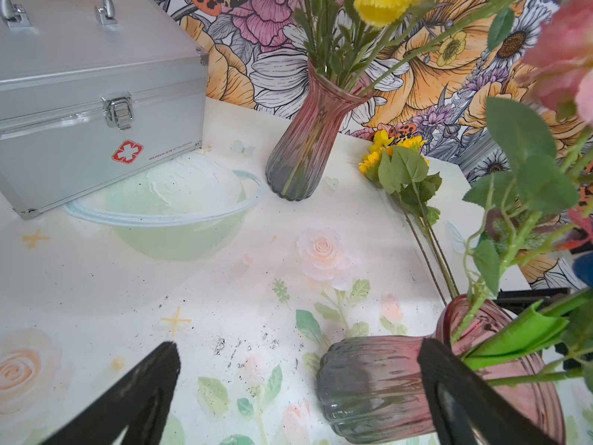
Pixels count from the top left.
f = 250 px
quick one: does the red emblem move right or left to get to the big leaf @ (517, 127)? Right
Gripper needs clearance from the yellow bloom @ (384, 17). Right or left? Left
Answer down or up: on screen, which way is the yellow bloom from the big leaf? Up
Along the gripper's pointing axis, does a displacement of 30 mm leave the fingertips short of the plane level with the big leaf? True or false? True
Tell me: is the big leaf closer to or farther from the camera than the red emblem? Closer
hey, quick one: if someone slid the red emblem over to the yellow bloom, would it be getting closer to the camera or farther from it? Closer
